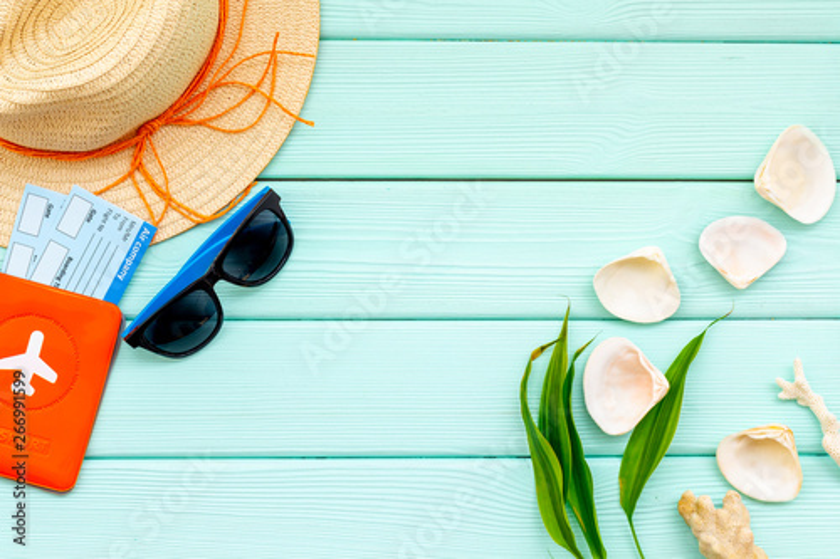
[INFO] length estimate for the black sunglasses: 13.1 centimeters
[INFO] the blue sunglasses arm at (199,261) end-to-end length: 14.0 centimeters
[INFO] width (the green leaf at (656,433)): 2.7 centimeters
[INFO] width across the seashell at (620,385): 6.1 centimeters
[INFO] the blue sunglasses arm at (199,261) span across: 1.4 centimeters
